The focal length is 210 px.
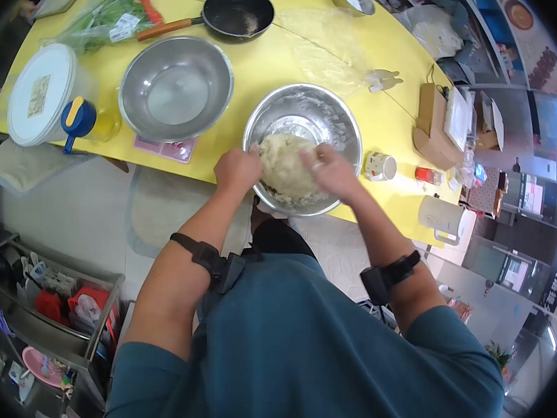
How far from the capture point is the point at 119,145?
1.282ft

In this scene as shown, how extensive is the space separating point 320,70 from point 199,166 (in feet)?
1.453

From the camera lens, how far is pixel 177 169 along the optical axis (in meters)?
0.466

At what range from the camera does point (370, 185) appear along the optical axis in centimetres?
76.4

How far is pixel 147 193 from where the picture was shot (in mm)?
535

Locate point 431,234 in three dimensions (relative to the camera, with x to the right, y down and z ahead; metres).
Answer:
(0.866, 0.141, 0.974)

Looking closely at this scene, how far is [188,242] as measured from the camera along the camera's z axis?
29.3 centimetres

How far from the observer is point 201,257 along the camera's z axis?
28.5 cm

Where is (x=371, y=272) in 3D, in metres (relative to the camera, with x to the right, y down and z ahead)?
(0.154, 0.105, 0.319)

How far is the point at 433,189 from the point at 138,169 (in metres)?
1.302

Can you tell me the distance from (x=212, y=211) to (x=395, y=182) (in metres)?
0.750

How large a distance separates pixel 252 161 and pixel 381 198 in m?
0.597

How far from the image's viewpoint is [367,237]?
1.176 feet

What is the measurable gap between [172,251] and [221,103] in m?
0.295

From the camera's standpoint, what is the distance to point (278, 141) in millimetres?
489

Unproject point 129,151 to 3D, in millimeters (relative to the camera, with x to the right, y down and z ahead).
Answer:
(-356, -139, 409)

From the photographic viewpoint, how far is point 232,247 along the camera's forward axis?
53.2 cm
